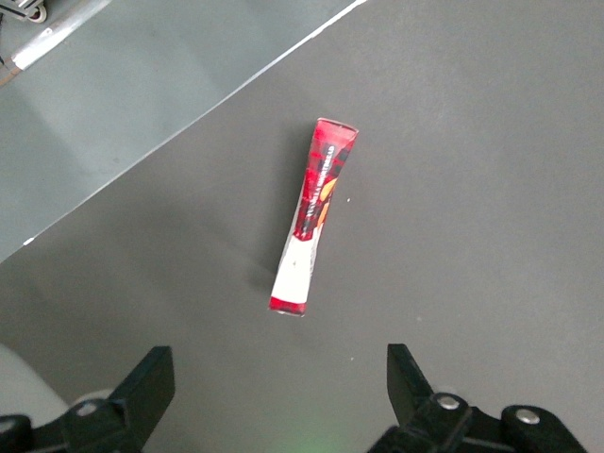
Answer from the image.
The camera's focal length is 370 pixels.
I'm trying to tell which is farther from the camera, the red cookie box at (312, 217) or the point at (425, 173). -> the point at (425, 173)
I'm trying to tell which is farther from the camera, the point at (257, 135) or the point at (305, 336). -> the point at (305, 336)
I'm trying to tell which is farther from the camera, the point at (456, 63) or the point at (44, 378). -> the point at (44, 378)
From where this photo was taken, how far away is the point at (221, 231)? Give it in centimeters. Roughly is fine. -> 49 centimetres
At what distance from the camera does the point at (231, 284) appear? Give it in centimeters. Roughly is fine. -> 51 centimetres
